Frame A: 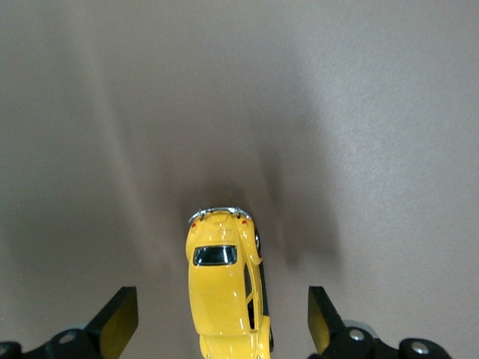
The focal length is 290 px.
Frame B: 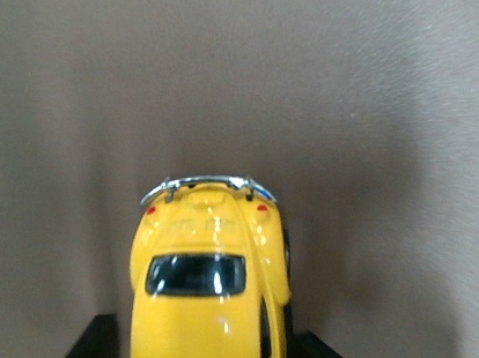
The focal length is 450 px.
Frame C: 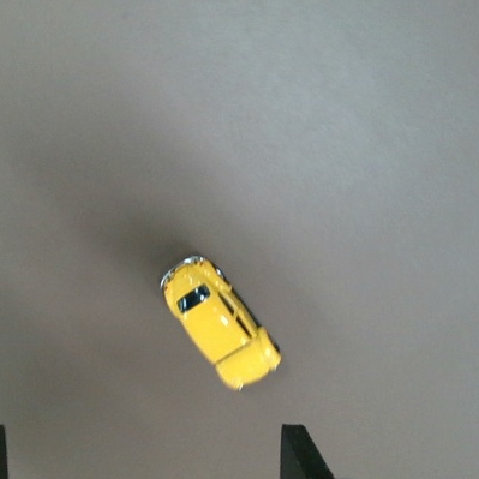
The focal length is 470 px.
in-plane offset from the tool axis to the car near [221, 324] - 4.3cm to the right; 0.1cm up
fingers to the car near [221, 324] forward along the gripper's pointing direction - 16.6cm
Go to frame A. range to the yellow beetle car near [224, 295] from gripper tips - 0.3cm
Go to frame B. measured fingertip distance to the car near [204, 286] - 5.8cm
